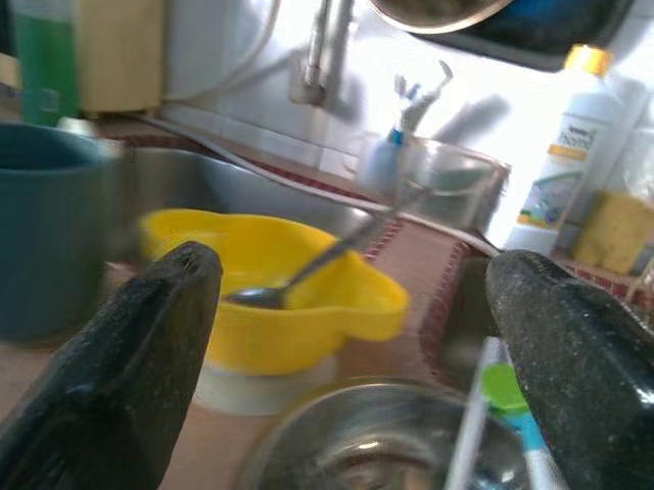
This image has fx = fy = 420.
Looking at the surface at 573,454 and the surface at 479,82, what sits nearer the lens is the surface at 573,454.
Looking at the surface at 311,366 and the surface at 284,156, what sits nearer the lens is the surface at 311,366.
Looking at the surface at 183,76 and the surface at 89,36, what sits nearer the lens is the surface at 89,36.
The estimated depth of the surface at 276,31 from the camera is 619 mm.
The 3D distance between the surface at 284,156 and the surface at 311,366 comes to 515 mm.
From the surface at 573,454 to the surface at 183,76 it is 766 mm.
